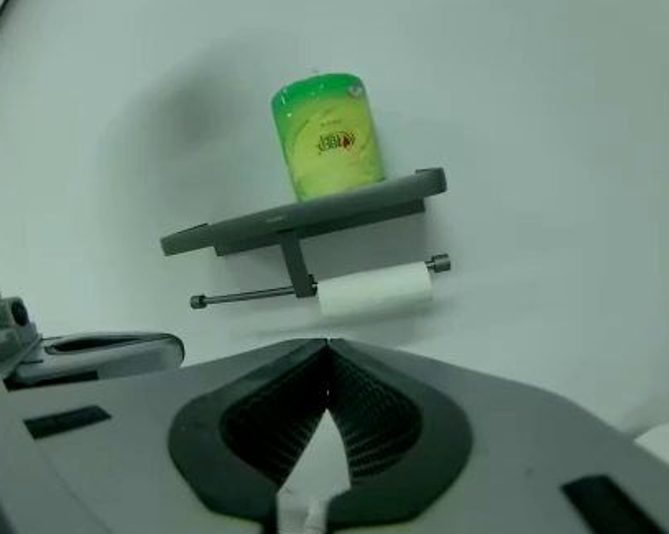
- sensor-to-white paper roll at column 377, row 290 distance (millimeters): 227
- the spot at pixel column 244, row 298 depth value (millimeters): 265
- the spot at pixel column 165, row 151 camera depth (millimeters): 294
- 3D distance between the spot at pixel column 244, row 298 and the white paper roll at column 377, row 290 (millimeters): 143
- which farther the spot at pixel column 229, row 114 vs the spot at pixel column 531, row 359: spot at pixel column 531, row 359
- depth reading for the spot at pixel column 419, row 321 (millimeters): 328
